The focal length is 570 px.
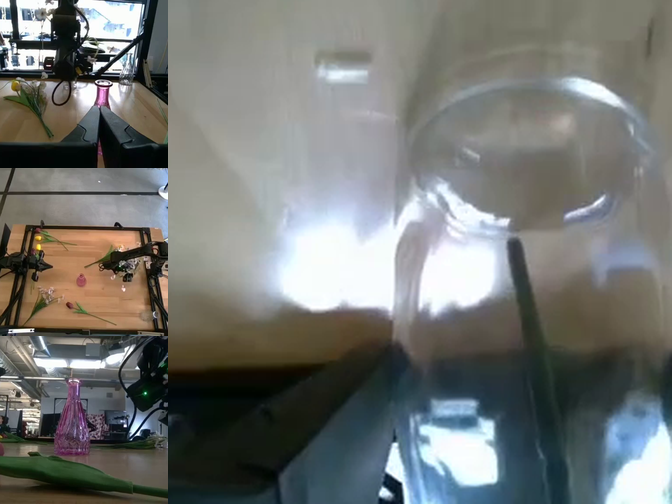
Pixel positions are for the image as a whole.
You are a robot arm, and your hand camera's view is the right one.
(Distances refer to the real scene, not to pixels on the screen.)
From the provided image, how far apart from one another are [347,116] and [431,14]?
2.8 cm

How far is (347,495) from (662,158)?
9.3 centimetres

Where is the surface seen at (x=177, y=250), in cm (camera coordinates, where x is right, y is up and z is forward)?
(-6.4, 0.0, 16.0)

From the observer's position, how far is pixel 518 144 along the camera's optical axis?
0.385 ft

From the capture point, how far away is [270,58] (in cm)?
10.6

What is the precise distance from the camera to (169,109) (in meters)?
0.118

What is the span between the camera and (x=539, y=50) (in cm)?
10.2

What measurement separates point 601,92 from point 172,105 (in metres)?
0.084

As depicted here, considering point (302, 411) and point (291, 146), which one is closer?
point (302, 411)

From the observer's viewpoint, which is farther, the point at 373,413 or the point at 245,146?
the point at 245,146

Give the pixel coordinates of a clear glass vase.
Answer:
[531, 256]

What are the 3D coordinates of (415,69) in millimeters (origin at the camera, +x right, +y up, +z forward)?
(0, 34, 107)

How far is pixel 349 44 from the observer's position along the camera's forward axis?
0.336ft

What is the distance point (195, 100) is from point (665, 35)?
0.089 meters

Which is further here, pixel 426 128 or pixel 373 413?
pixel 426 128

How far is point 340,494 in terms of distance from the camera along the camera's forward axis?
7.6 cm

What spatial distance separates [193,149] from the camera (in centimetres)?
12.7

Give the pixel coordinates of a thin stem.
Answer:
(550, 415)

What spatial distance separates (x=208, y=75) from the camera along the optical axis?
0.362 feet
